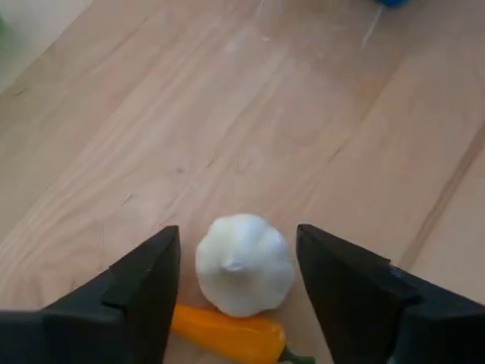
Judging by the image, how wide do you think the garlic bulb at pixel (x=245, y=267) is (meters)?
About 0.034m across.

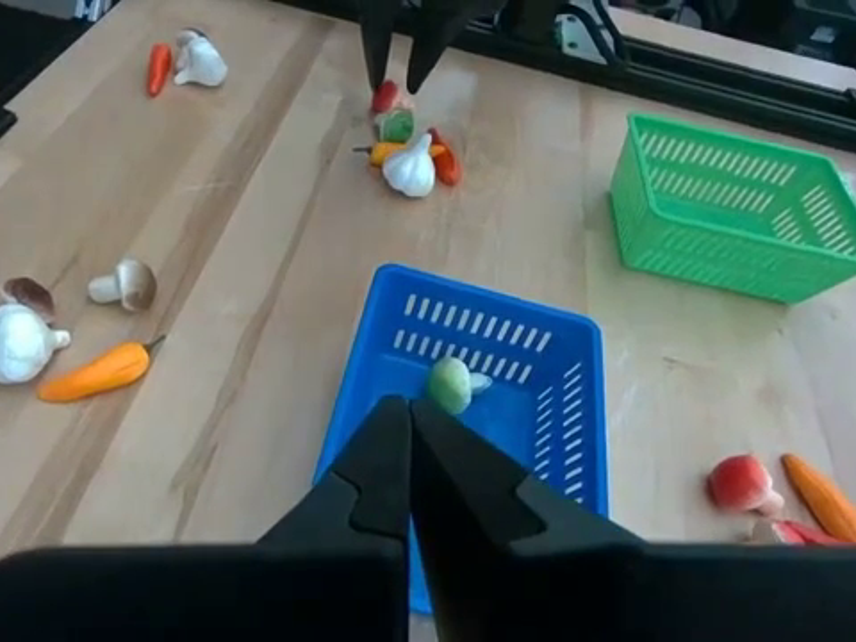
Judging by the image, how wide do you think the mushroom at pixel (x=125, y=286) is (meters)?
About 0.022m across.

